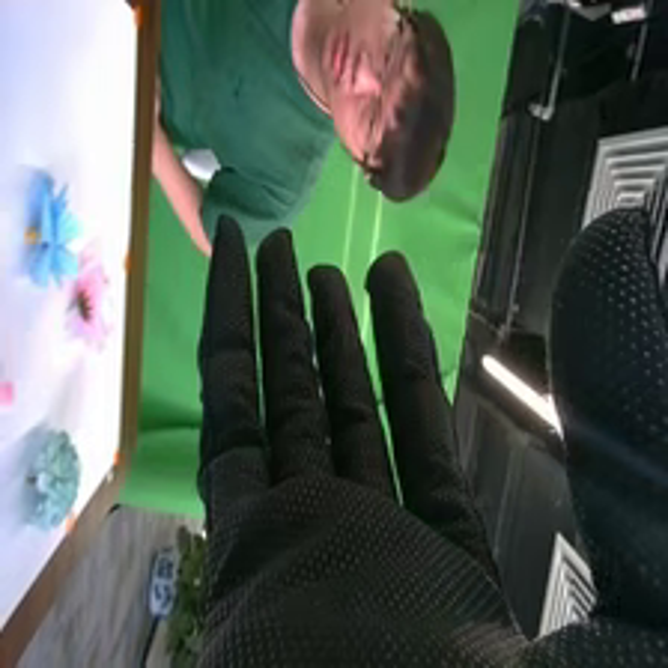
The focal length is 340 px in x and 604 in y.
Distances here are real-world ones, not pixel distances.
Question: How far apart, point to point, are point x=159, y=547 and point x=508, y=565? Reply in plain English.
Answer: Just about 2.89 metres.

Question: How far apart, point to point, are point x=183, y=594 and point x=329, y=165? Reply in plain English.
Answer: Just about 2.42 metres.

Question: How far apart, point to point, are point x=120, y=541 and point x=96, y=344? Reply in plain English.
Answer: Just about 2.35 metres.

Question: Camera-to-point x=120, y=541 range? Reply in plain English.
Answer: Close to 2.18 metres.

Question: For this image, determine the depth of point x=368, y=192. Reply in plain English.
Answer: That's 1.45 metres.

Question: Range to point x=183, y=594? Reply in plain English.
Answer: I'd estimate 2.74 metres.

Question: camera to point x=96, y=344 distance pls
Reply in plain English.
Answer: The camera is 0.31 metres from point x=96, y=344.

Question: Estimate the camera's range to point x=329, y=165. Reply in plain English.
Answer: Maybe 1.41 metres.

